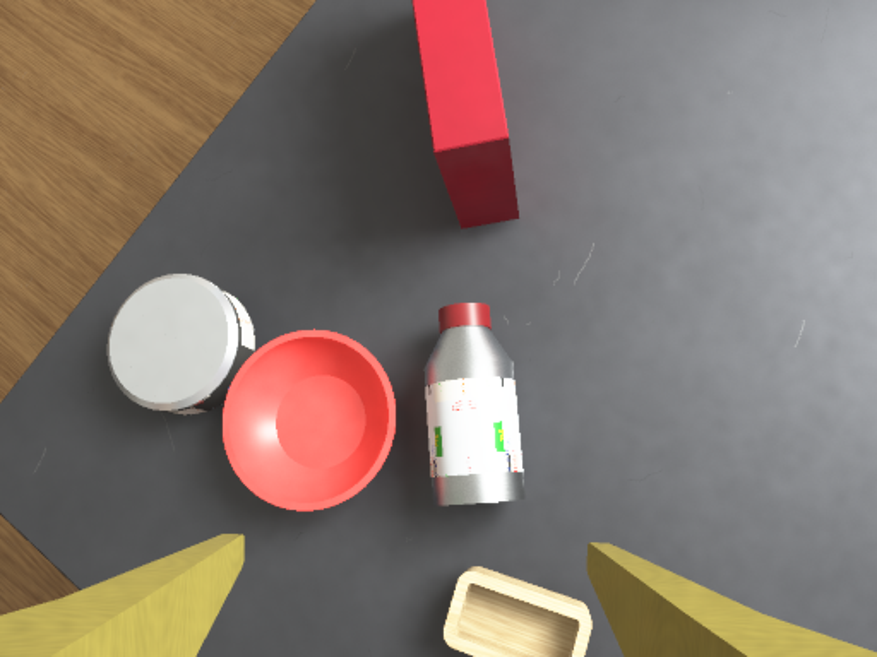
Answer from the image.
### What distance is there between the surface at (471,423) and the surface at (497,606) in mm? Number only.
108

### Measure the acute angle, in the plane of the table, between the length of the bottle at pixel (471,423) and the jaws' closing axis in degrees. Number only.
84

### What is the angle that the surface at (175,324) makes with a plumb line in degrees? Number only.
90

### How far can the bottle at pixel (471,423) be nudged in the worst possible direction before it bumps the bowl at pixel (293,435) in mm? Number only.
18

